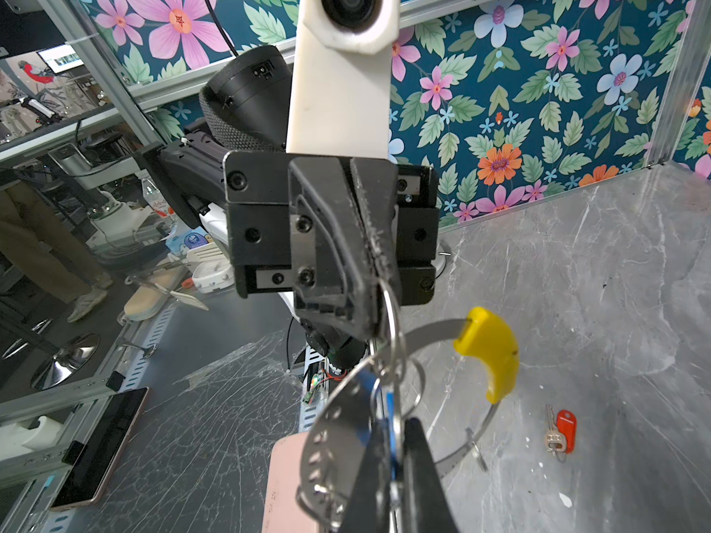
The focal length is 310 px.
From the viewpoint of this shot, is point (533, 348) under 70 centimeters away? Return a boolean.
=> true
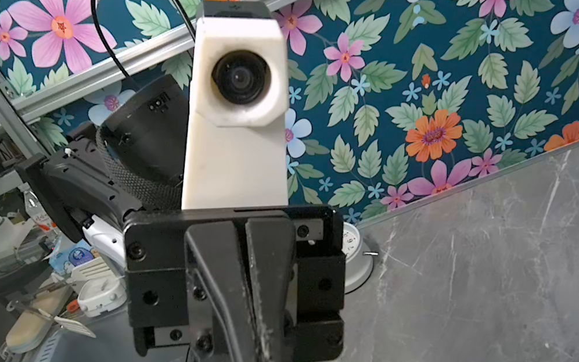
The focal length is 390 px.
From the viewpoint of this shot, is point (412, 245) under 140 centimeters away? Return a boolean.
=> true
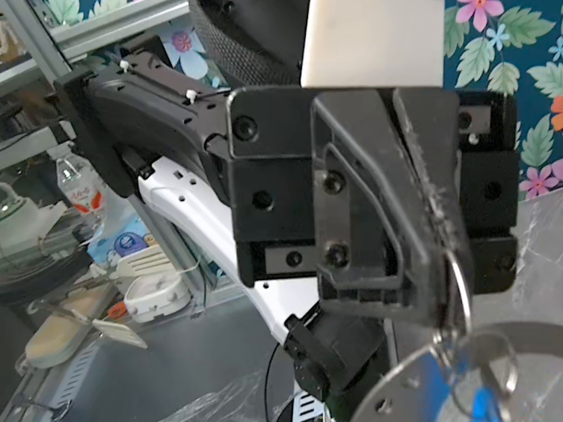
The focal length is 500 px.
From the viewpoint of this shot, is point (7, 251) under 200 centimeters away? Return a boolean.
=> true
